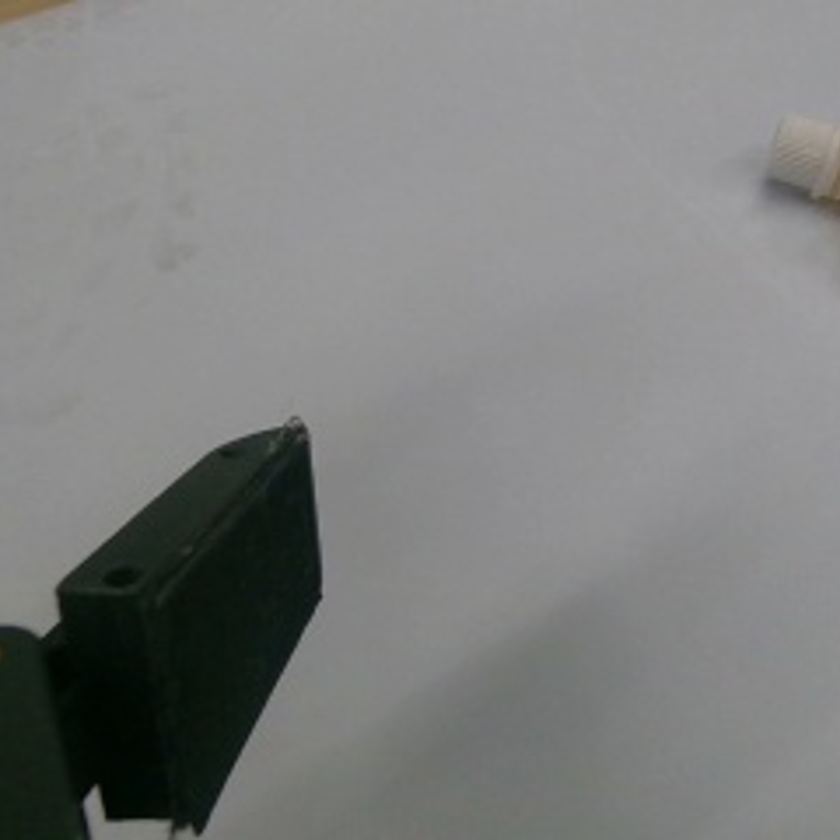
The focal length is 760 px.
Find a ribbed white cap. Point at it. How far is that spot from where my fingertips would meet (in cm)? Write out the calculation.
Where the fingertips would meet: at (608, 463), depth ≈ 11.2 cm
Ribbed white cap: at (810, 141), depth ≈ 20.4 cm
Ahead = object depth - fingertip depth = 20.4 - 11.2 = 9.2 cm
Right of the fingertips ≈ 6.3 cm
Down from the fingertips ≈ -8.1 cm
Total distance = sqrt(ahead^2 + right^2 + down^2) = sqrt(9.2^2 + 6.3^2 + (-8.1)^2) = 13.8 cm
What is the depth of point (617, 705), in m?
0.138
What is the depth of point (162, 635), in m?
0.063
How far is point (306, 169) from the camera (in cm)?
23.7
